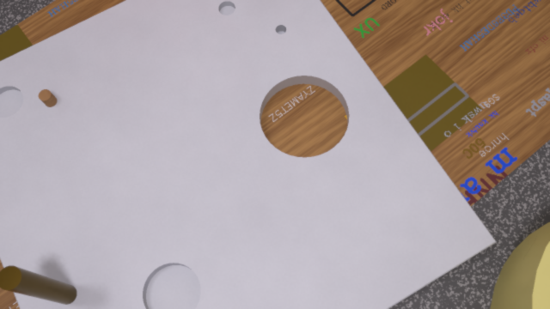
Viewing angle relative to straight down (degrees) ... 20 deg
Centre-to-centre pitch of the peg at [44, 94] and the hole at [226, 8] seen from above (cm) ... 10.5 cm
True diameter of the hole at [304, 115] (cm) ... 4.5 cm
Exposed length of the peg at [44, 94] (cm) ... 0.8 cm
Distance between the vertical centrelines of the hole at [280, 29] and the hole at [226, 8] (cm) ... 3.3 cm
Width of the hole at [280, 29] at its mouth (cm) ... 0.6 cm
